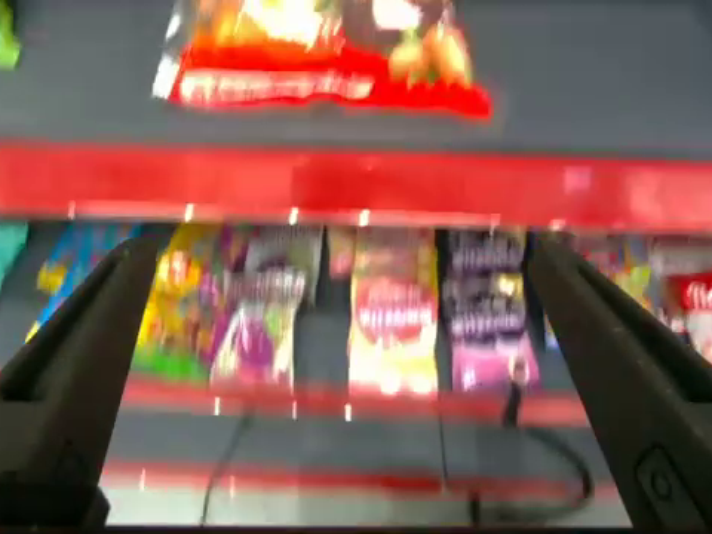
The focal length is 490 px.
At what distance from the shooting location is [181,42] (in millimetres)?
263

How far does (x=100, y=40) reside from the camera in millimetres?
299

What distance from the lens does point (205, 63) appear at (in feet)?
0.848

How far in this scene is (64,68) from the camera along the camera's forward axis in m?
0.282

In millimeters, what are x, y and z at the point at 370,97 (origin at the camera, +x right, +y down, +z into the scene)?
(7, -89, 262)

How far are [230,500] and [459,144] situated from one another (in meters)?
0.900

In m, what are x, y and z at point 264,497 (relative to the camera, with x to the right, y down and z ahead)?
(-0.179, 0.452, 0.939)

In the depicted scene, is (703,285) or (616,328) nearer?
(616,328)

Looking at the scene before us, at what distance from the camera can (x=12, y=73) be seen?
0.278 meters

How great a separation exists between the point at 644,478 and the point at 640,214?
8.62 inches

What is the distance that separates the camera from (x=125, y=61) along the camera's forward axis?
28.7 centimetres

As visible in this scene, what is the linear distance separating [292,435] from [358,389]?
396 mm

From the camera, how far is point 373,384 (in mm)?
612

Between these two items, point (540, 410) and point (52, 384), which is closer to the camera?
point (52, 384)

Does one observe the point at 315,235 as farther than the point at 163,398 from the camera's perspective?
Yes

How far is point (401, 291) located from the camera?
2.103 feet

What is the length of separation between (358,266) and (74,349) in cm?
57.9

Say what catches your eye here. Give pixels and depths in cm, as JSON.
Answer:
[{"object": "shelf", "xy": [310, 186], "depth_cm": 25.9}, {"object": "little snack bags", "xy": [266, 310], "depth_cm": 62.0}]
